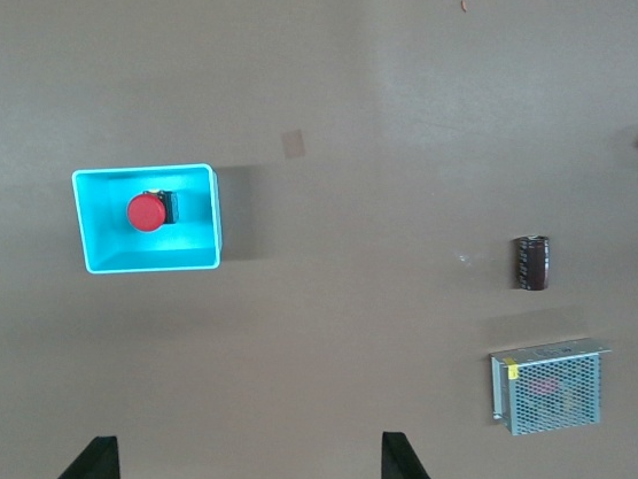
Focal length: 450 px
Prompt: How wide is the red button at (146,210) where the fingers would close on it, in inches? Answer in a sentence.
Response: Side to side, the width of the red button at (146,210) is about 1.5in.

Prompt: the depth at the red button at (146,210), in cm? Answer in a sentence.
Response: The red button at (146,210) lies at roughly 44.9cm from the camera.

